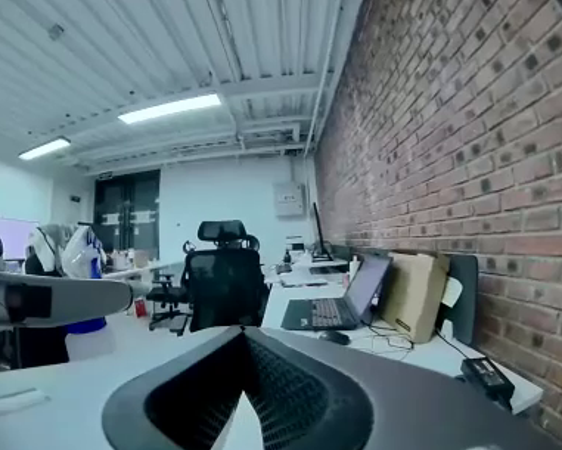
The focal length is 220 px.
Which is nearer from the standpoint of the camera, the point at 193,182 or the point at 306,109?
the point at 306,109

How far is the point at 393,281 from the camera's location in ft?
2.566

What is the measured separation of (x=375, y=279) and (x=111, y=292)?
0.802 meters

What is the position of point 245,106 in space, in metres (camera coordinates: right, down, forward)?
(-0.435, -1.553, 2.664)

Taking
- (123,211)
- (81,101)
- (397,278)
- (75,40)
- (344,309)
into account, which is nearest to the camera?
(397,278)

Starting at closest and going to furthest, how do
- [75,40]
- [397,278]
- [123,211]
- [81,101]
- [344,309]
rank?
1. [397,278]
2. [344,309]
3. [75,40]
4. [81,101]
5. [123,211]

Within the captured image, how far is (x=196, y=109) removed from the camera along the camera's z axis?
249.7cm

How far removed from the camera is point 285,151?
367.1 cm

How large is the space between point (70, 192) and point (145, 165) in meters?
1.678

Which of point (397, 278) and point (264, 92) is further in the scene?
point (264, 92)

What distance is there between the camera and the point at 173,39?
4.578 ft

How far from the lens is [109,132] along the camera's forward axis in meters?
2.556

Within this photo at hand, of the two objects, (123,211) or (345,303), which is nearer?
(345,303)

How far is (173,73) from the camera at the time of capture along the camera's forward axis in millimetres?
1829

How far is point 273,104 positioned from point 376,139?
1.877 meters

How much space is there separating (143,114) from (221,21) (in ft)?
3.988

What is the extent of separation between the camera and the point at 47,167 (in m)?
2.585

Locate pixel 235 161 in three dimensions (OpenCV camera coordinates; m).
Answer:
(-0.767, -1.084, 3.635)

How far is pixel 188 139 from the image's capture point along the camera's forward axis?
285.4cm

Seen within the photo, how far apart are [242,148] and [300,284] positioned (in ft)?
8.378

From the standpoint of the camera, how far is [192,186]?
3589 millimetres

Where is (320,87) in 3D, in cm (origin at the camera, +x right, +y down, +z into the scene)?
(40.9, -128.2, 189.4)

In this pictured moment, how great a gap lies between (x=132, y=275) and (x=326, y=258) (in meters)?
2.157
